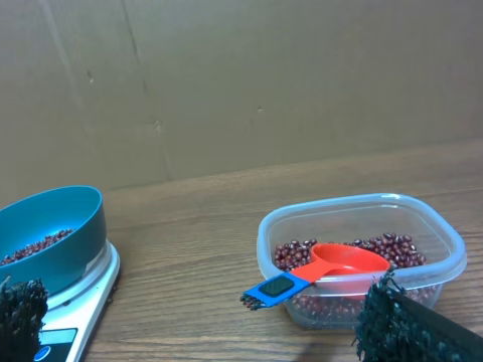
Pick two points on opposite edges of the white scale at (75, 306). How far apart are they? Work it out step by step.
Actual size ≈ 5.2 cm
Edges: (57, 293), (100, 315)
Size in pixels = √((100 - 57)² + (315 - 293)²) = 48 px
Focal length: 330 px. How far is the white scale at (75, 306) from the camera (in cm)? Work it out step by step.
Distance = focal length · actual size / size in pixels = 330 · 5.2 / 48 = 35.8 cm
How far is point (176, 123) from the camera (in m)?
0.610
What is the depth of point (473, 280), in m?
0.302
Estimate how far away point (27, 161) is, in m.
0.685
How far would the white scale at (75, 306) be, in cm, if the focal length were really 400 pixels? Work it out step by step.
Distance = focal length · actual size / size in pixels = 400 · 5.2 / 48 = 43.3 cm
